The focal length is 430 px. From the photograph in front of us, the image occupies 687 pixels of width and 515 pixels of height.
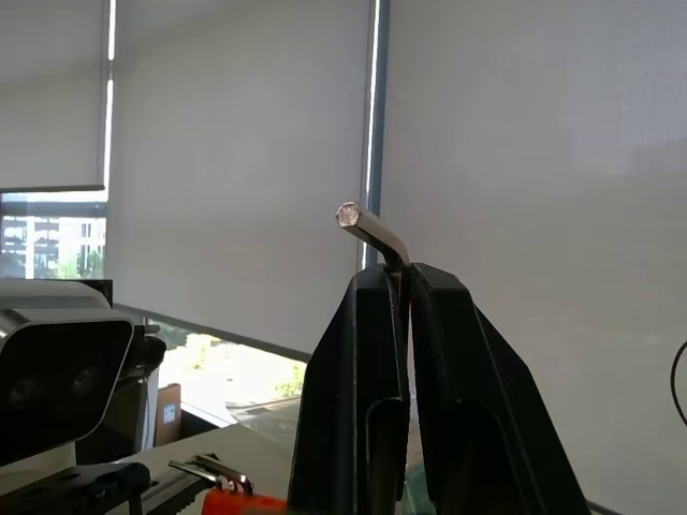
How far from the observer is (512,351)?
0.069 meters

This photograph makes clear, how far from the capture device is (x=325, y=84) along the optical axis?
2.901 feet

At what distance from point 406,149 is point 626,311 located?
1.420ft

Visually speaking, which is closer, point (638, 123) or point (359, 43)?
point (638, 123)

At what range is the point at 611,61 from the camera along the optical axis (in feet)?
1.921

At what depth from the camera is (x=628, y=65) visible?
0.573 metres

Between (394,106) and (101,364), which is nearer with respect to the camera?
(101,364)

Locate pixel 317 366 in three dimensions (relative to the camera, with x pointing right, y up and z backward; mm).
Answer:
(-3, -18, -69)

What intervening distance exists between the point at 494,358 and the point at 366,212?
1.47 inches

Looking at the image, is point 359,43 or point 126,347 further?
point 359,43

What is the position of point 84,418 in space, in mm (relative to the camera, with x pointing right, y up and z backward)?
(-82, -53, -136)

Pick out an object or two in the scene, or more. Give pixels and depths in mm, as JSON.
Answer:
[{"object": "loose hex key", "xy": [370, 227], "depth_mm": 87}]

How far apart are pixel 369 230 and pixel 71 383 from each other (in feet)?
0.360

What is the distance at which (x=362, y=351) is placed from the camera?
6.5cm

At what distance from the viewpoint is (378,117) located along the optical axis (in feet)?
2.655

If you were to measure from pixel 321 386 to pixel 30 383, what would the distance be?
10.4 centimetres

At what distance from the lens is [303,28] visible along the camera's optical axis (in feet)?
2.999

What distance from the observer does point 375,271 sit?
0.296 ft
